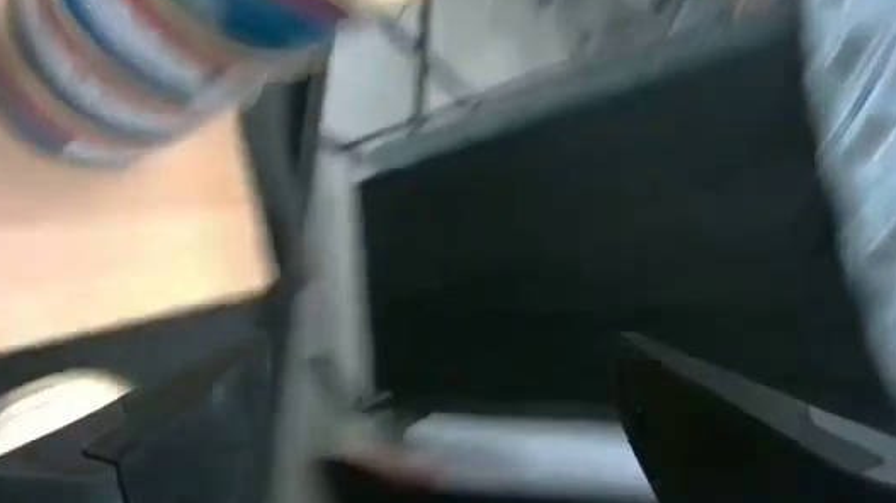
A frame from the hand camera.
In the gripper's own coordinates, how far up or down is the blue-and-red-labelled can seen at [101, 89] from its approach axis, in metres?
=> 0.046 metres up
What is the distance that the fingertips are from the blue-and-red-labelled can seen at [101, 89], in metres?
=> approx. 0.144 metres
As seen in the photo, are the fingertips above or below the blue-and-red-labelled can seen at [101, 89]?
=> below
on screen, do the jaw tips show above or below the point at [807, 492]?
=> above
